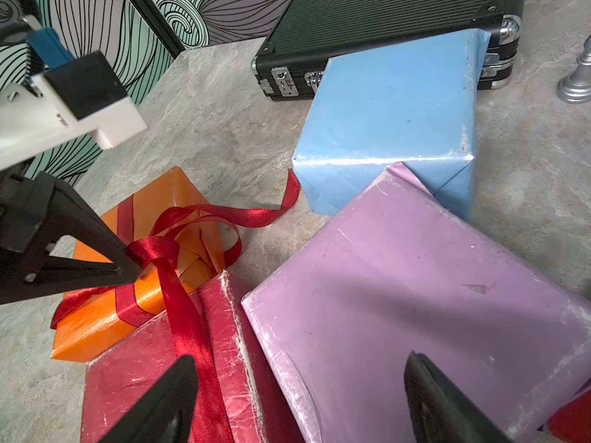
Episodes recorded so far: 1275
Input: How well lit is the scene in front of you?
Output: Brightly and fairly evenly lit
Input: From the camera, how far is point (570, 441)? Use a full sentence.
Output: The estimated depth of point (570, 441) from the camera is 160 mm.
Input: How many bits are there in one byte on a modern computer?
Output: Eight bits
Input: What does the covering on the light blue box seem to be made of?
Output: It seems to be made of shiny wrapping paper.
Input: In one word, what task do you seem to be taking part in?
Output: Unwrapping
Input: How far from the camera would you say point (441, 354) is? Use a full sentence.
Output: Measured from the camera, point (441, 354) is 135 mm away.
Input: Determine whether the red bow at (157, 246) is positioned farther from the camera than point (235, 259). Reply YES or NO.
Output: NO
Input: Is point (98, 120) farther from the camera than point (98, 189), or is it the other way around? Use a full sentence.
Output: Of point (98, 120) and point (98, 189), the more distant from the viewpoint is point (98, 189).
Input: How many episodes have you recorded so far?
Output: 1275 episodes
